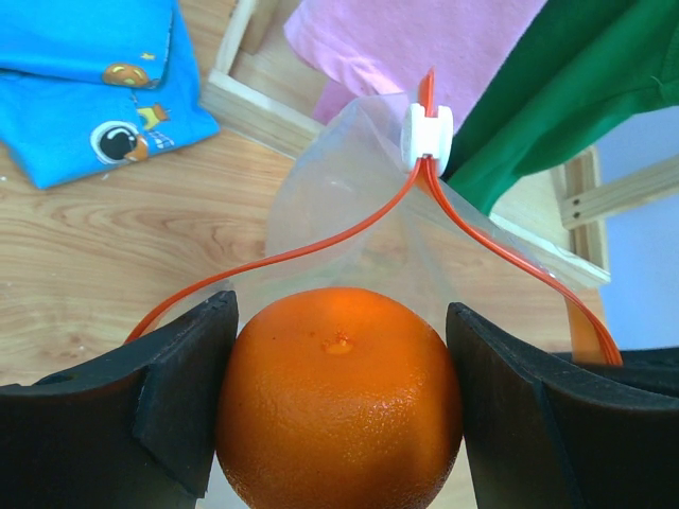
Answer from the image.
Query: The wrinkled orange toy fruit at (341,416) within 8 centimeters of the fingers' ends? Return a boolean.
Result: true
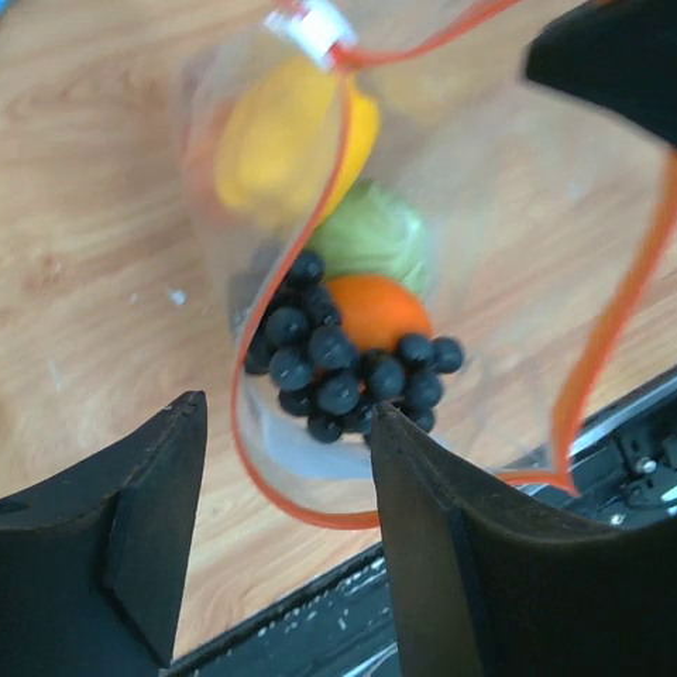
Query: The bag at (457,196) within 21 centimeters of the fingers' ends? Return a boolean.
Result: false
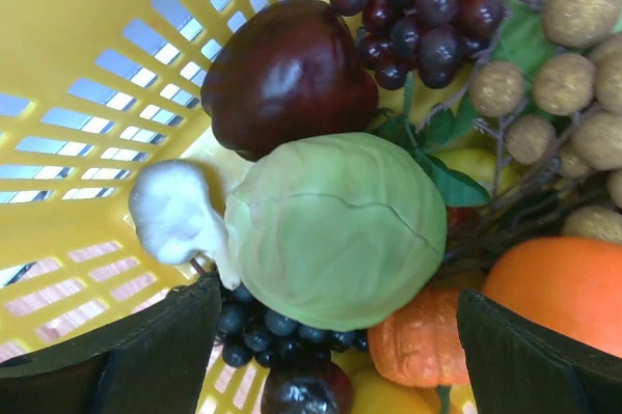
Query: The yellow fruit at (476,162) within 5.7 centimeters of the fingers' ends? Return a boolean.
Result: false
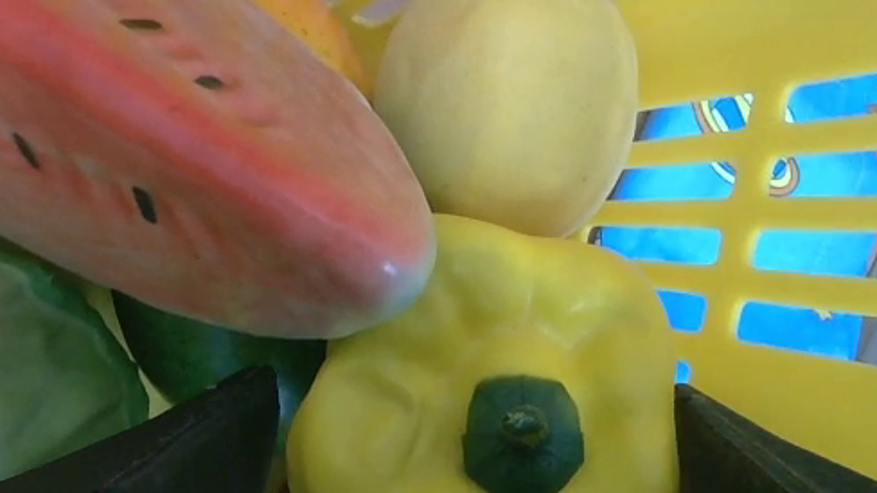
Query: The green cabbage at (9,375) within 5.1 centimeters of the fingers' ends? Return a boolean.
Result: false
